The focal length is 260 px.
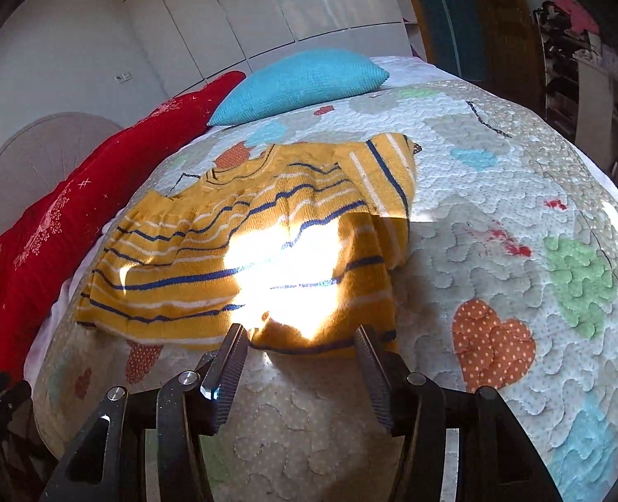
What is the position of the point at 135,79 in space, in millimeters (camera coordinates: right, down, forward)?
(-1421, -1467, 1385)

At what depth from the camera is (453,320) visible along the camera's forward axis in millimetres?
130

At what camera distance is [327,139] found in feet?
1.156

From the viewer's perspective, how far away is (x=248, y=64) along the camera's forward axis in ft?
5.258

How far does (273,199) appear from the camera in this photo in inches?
7.58

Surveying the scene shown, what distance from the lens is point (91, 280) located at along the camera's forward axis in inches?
10.30

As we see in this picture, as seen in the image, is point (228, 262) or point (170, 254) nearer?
point (228, 262)

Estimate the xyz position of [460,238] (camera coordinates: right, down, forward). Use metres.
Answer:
(0.114, -0.010, 0.167)

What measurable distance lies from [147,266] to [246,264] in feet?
0.434

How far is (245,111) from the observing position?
51.8 centimetres

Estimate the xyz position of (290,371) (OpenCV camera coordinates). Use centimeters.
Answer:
(-1.1, 7.3, 14.2)

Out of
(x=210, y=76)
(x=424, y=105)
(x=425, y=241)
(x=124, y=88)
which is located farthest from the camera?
(x=210, y=76)

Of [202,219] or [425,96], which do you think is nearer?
[202,219]

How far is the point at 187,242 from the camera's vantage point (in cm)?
22.3

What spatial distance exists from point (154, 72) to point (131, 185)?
6.641ft

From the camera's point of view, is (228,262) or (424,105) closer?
(228,262)

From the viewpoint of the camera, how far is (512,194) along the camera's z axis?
0.567ft

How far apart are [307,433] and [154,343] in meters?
0.138

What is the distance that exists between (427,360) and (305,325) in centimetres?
7.3

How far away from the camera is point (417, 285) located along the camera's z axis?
6.12 inches

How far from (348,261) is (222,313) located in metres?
0.086

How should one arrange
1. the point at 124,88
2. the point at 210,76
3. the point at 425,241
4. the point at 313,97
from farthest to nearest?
the point at 210,76, the point at 124,88, the point at 313,97, the point at 425,241

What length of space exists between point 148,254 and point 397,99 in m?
0.466
